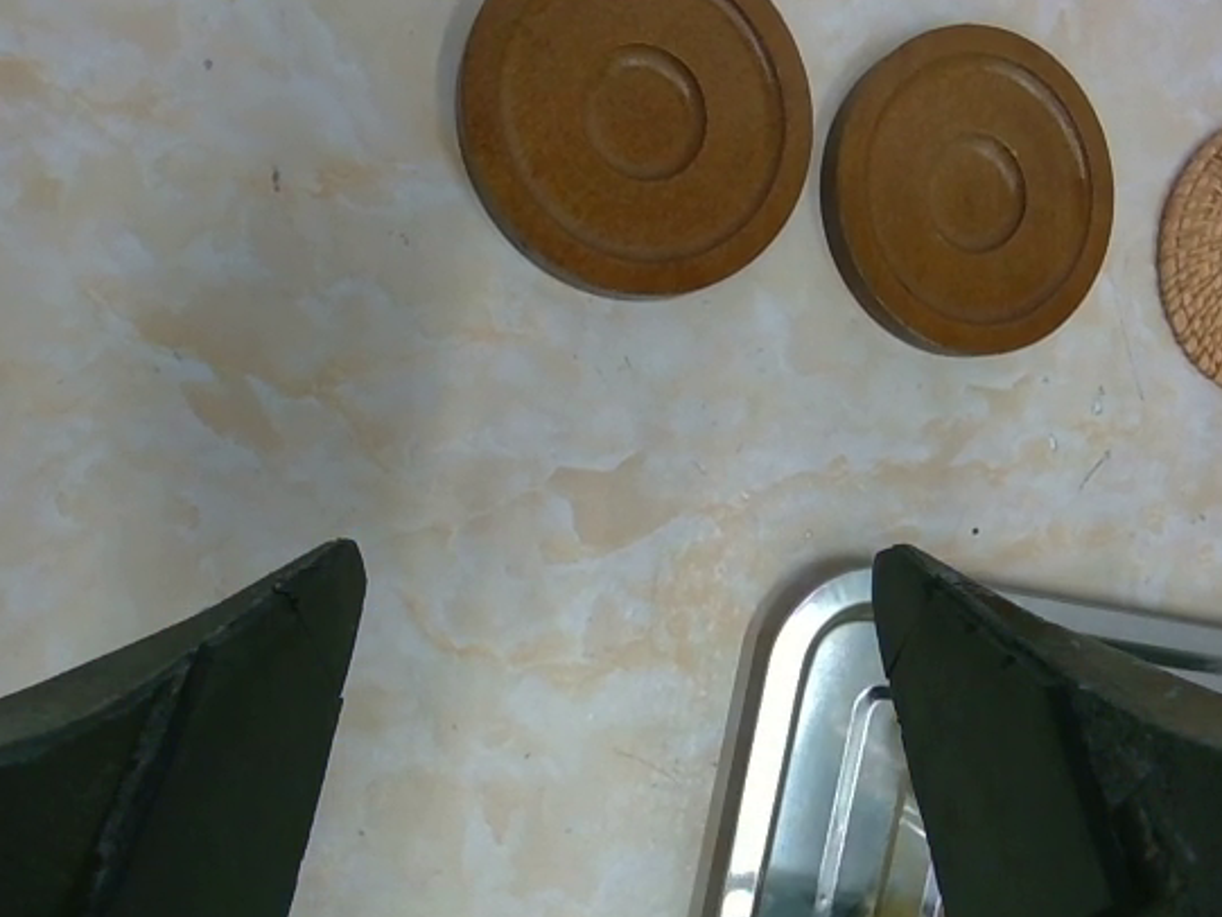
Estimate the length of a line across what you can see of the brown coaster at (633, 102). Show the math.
Physical size: about 10.8 cm
Opposite edges: (457, 109), (809, 109)
Size in the image = 809 - 457 = 352 px
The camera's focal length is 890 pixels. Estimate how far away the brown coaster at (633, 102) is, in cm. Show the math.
Distance from the camera = focal length * physical size / size in the image = 890 * 10.8 / 352 = 27.3 cm
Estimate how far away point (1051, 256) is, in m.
0.303
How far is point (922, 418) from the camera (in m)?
0.304
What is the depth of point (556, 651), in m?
0.273
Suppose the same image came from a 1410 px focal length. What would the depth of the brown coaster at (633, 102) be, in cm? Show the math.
Distance from the camera = focal length * physical size / size in the image = 1410 * 10.8 / 352 = 43.3 cm
